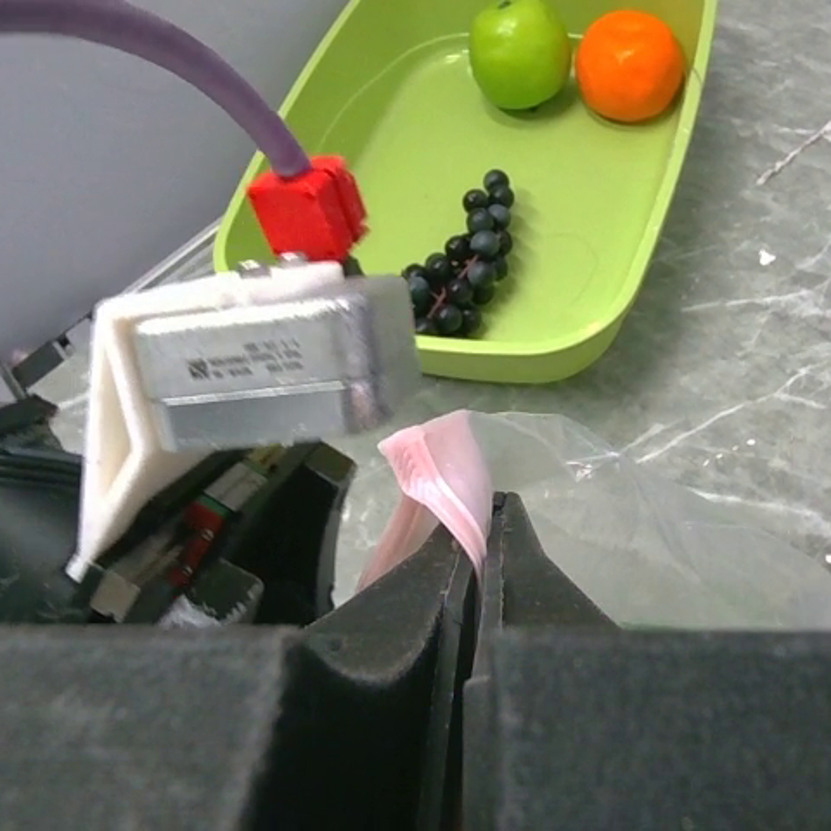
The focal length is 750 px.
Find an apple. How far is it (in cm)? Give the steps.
Pixel: (518, 33)
Edge pixels: (470, 55), (570, 55)
Apparent size = 570 - 470 = 100 px
Physical size: about 7.4 cm
Depth = focal length * physical size / apparent size = 750 * 7.4 / 100 = 55.5 cm
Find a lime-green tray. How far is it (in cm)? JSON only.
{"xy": [385, 108], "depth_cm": 61.3}
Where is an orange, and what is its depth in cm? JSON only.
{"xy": [631, 56], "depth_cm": 53.4}
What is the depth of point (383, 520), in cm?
45.8
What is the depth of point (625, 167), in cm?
55.0
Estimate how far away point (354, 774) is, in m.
0.047
